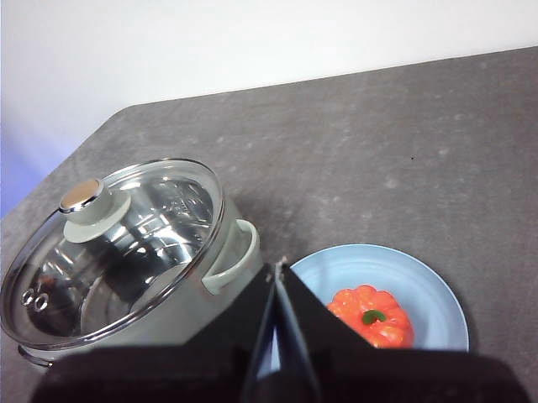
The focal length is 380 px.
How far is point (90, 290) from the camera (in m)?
0.423
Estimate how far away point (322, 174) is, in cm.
56.9
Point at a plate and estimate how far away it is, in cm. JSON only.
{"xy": [329, 270], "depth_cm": 42.6}
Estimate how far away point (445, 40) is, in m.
0.680
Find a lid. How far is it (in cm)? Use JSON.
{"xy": [126, 234], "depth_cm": 45.5}
